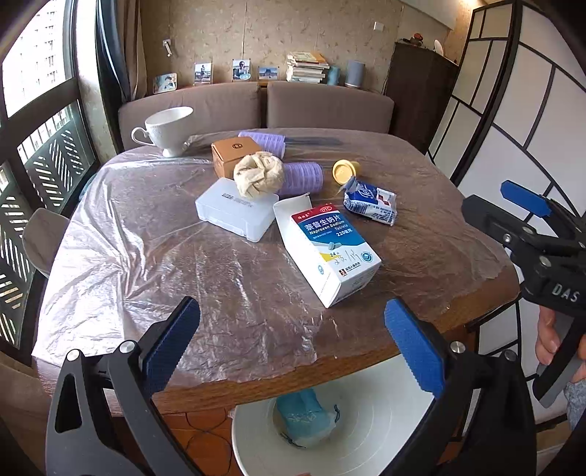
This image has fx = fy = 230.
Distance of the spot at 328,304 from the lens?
175 millimeters.
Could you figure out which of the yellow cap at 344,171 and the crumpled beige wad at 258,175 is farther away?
The yellow cap.
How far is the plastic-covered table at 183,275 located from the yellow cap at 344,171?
229 millimeters.
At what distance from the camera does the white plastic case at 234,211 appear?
212 millimeters.
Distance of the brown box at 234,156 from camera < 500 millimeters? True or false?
True.
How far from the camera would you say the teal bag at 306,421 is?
321 millimeters.
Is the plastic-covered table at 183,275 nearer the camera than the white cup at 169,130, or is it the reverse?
The plastic-covered table.
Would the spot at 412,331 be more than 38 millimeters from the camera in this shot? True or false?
True.
